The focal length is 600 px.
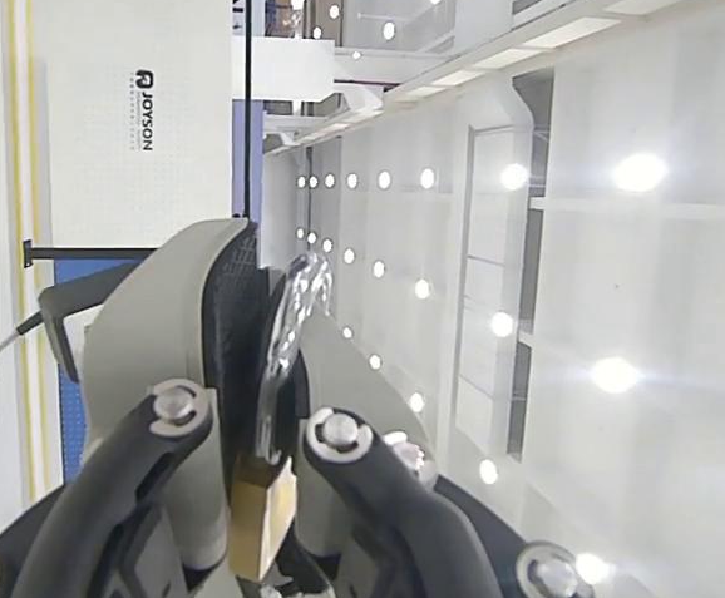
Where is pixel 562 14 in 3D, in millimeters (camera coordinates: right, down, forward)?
(1424, -2033, 4424)

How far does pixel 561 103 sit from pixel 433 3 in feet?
6.306

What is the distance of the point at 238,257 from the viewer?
0.110 m

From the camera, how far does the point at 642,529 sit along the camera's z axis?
478.6 cm

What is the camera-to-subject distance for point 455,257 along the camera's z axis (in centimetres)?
629.0

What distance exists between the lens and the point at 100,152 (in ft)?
9.423

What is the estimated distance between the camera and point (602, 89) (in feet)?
15.759

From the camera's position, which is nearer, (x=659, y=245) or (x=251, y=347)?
(x=251, y=347)

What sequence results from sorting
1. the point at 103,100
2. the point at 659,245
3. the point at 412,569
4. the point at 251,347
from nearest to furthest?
the point at 412,569 → the point at 251,347 → the point at 103,100 → the point at 659,245

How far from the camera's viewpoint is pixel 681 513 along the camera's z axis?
4544 mm

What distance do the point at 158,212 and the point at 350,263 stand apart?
15.556ft

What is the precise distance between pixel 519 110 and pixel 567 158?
2.354 ft

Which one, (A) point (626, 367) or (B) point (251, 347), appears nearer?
(B) point (251, 347)

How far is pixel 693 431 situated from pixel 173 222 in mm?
3768

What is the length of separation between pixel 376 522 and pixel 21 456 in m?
3.503

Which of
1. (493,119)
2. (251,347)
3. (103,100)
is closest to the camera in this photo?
(251,347)

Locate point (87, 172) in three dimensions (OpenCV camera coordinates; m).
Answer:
(-1.399, -0.649, 2.885)

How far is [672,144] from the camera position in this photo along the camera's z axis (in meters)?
4.400

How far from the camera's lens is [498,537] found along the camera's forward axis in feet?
0.287

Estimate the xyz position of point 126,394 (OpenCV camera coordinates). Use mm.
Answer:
(-37, 15, 92)

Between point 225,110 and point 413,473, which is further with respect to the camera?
point 225,110

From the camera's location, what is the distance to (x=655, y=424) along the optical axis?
465.7 cm

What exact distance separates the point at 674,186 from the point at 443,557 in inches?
193.32
